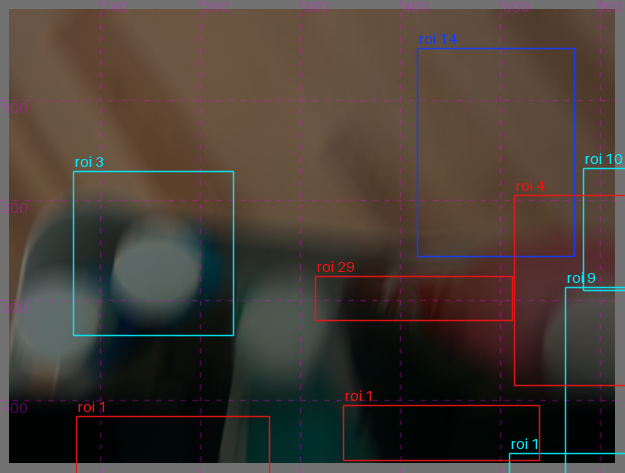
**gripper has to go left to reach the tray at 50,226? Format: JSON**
{"answer": true}

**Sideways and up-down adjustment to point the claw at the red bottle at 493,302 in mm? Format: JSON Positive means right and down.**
{"right_mm": 40, "down_mm": -13}

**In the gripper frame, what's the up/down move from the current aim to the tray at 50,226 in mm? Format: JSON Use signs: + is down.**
{"down_mm": -7}

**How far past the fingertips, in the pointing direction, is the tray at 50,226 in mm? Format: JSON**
{"answer_mm": 46}

